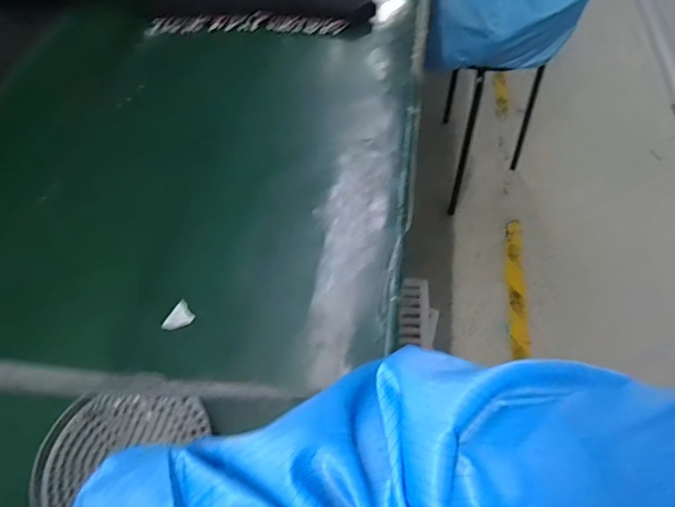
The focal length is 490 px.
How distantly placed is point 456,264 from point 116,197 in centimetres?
94.7

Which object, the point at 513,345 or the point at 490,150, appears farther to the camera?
the point at 490,150

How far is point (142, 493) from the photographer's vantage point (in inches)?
8.61

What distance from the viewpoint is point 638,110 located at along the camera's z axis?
1.617 meters

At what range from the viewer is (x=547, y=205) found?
1.379 metres

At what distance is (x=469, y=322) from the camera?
1.197m

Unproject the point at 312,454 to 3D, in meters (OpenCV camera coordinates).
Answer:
(-0.012, 0.094, 0.230)

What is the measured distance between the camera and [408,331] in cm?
107.4

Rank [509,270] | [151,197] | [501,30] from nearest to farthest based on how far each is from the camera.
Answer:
[151,197]
[501,30]
[509,270]

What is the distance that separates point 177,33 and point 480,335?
0.903m

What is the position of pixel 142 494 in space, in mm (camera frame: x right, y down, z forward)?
(-87, 107, 218)

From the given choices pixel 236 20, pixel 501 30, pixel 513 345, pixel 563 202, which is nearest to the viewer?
pixel 236 20

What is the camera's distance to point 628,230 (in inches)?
52.01

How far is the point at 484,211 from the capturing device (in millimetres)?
1352

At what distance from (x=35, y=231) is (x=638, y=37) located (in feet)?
6.768

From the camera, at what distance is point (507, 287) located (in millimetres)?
1239

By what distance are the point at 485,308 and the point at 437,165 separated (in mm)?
513

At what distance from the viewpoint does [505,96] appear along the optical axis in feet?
5.404

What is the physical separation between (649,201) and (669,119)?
0.375 meters

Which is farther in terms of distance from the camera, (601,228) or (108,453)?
(601,228)

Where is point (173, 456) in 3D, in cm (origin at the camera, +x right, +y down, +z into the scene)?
(-7.8, 9.6, 23.3)

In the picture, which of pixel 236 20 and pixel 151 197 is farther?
pixel 236 20

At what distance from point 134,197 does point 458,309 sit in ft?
2.940
